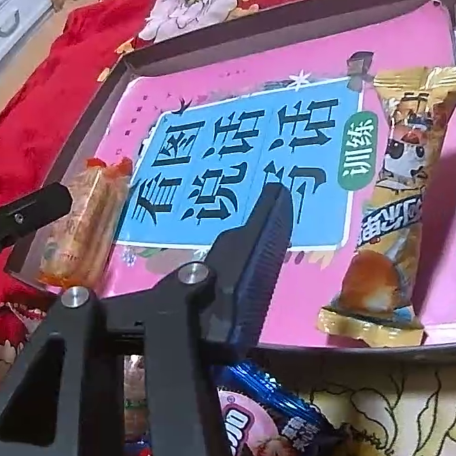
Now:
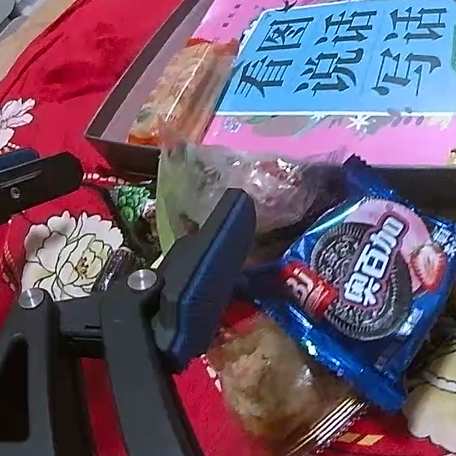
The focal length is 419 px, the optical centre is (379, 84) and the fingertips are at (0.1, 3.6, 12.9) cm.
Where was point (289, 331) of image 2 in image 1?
out of view
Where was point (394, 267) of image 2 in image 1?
out of view
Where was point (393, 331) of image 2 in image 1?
out of view
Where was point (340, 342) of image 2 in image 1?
out of view
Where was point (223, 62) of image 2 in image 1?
[118, 186]
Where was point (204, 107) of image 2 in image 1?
[103, 238]
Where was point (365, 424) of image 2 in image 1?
out of view
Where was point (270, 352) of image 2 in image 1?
out of view
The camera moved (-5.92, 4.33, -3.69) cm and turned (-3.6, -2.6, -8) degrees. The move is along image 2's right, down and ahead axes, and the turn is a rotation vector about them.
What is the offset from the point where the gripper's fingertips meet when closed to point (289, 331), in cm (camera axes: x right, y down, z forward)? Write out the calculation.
In image 1: out of view, so can't triangulate
Depth by eye ≈ 12.1 cm
Right of the camera ≈ -3.0 cm
Down from the camera ≈ 8.3 cm
From the fingertips = (right, down, depth) - fingertips = (-3.0, 8.3, 12.1) - (0.1, 3.6, 12.9) = (-3.1, 4.7, -0.8) cm
Would the fingertips close on that exact spot? no
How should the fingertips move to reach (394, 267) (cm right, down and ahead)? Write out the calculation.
In image 1: out of view, so can't triangulate
Depth by eye ≈ 13.1 cm
Right of the camera ≈ 0.5 cm
Down from the camera ≈ 6.1 cm
From the fingertips = (right, down, depth) - fingertips = (0.5, 6.1, 13.1) - (0.1, 3.6, 12.9) = (0.4, 2.5, 0.2) cm
Would the fingertips close on that exact spot? no
